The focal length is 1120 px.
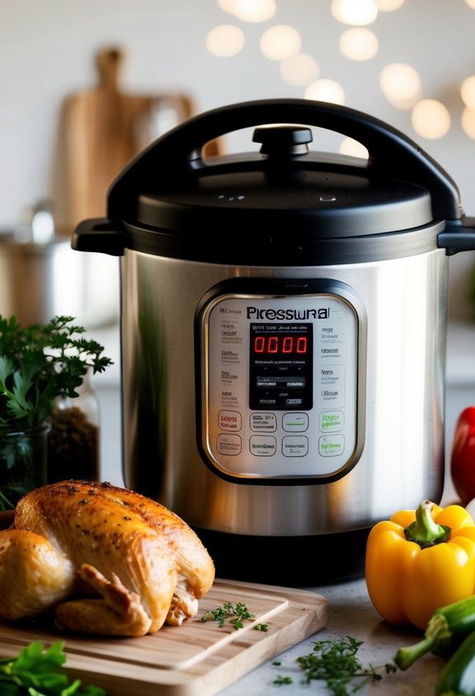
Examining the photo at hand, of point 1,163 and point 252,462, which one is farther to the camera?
point 1,163

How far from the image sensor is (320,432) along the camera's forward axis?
3.42 ft

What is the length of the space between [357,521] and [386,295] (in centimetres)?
22

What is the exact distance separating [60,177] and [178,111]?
363 mm

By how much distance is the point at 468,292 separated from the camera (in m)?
3.14

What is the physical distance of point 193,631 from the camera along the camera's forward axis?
941 mm

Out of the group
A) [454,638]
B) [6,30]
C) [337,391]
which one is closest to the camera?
[454,638]

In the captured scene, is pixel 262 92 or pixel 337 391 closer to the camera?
pixel 337 391

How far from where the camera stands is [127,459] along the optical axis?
1167mm

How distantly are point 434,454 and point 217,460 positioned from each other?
23cm

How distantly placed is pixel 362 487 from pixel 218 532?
0.14 m

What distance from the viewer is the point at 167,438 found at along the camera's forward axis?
1095 mm

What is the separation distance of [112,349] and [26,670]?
1759 mm

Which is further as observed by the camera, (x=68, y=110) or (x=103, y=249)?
(x=68, y=110)

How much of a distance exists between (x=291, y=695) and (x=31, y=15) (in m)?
2.39

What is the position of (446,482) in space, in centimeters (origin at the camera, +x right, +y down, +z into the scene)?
(31, 20, 164)

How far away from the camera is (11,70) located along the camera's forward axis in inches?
116

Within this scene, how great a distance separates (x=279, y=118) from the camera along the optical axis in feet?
3.64

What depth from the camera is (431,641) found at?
2.85 feet

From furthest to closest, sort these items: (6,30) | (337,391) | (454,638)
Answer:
1. (6,30)
2. (337,391)
3. (454,638)

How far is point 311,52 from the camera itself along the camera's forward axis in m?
2.97

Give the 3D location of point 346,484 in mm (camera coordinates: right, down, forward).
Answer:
(104, 131, 1064)

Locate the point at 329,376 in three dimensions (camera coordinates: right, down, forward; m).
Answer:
(0.09, 0.03, 1.04)
